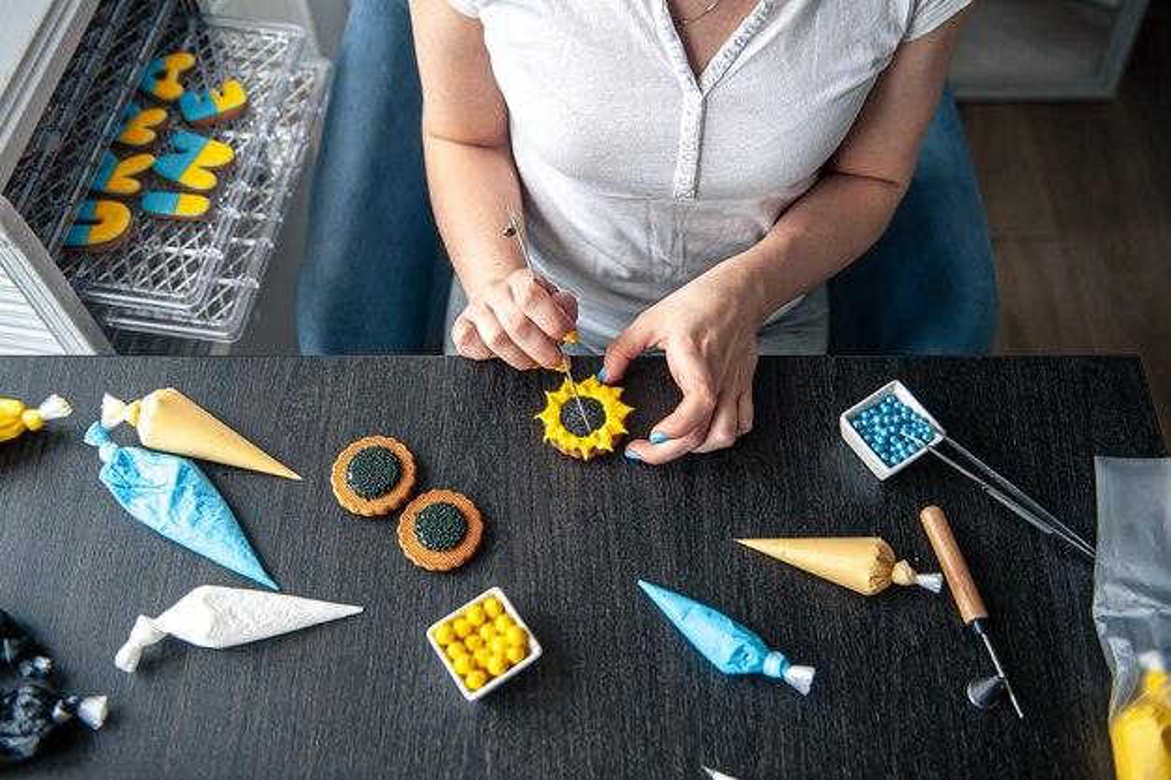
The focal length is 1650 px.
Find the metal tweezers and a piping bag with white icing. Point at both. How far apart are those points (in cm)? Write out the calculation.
Metal tweezers: pixel (1007, 492), depth ≈ 113.4 cm
Piping bag with white icing: pixel (227, 620), depth ≈ 106.7 cm
Difference in the image plane ≈ 52.8 cm
Depth difference = 113.4 - 106.7 = 6.7 cm
Straight-line distance = sqrt(difference in the image plane^2 + depth difference^2) = sqrt(52.8^2 + 6.7^2) = 53.2 cm
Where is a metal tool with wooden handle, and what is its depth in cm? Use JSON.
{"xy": [968, 606], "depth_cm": 108.1}
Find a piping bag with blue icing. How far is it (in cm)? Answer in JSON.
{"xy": [176, 504], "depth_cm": 110.3}
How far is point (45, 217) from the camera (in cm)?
139.0
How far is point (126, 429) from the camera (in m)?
1.146
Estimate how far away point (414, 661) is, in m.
1.065
